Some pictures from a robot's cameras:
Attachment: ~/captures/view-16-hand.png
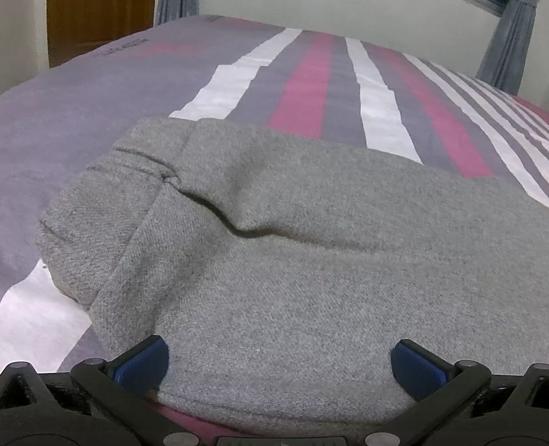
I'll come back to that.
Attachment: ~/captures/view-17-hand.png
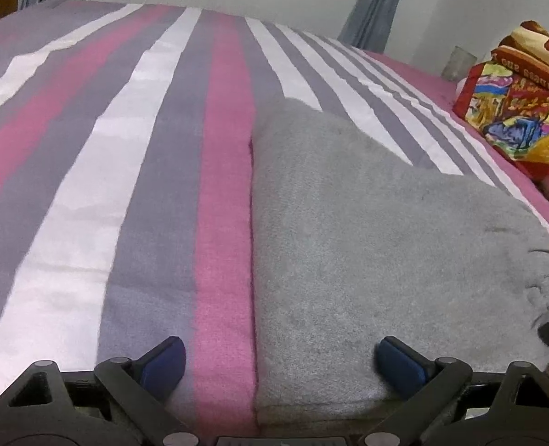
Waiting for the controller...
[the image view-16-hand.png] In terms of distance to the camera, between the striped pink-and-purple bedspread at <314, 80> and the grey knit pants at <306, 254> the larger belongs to the striped pink-and-purple bedspread.
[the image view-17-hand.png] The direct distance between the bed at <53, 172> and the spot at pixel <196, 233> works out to 11.7 cm.
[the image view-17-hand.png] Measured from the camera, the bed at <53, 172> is 20.1 cm away.
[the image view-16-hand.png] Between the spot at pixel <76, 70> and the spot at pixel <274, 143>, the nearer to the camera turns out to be the spot at pixel <274, 143>.
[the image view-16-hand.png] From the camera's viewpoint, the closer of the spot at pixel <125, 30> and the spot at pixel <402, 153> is the spot at pixel <402, 153>.
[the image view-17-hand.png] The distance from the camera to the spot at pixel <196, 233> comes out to 19.6 cm.
